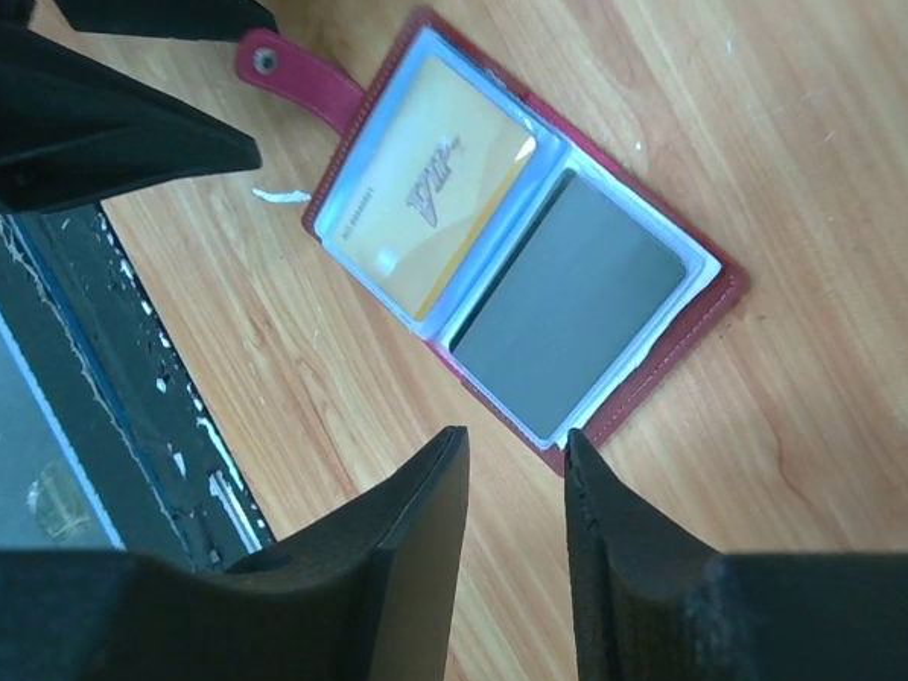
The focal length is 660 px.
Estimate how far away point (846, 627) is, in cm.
3.1
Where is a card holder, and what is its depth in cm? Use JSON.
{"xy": [558, 285], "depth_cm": 23.3}
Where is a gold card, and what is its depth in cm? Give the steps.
Location: (455, 148)
Endpoints: (368, 276), (485, 96)
Apparent span = √((485 − 368)² + (276 − 96)²) = 215 px
Real span ≈ 8.4 cm
Distance = focal length × real span / apparent span = 660 × 8.4 / 215 = 25.8 cm
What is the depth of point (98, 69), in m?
0.190
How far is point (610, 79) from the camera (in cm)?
22.1
